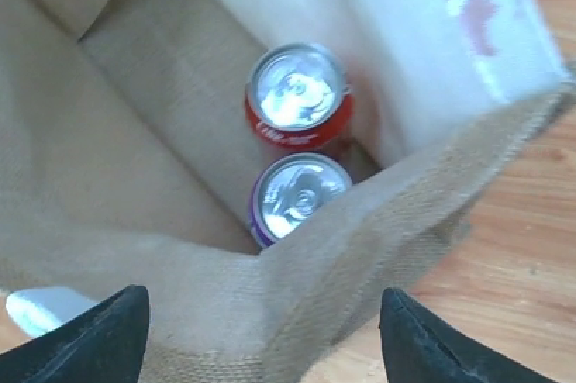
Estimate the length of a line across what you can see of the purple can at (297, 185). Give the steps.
Real span ≈ 5.7 cm
Edge pixels: (249, 223), (332, 159)
Apparent span = √((332 − 249)² + (223 − 159)²) = 105 px
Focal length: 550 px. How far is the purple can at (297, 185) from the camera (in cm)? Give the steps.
Distance from the camera = focal length × real span / apparent span = 550 × 5.7 / 105 = 29.9 cm
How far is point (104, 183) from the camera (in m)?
0.377
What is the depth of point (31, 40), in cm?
34.8
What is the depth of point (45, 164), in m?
0.336
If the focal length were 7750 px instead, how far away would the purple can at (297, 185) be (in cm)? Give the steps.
Distance from the camera = focal length × real span / apparent span = 7750 × 5.7 / 105 = 420.7 cm
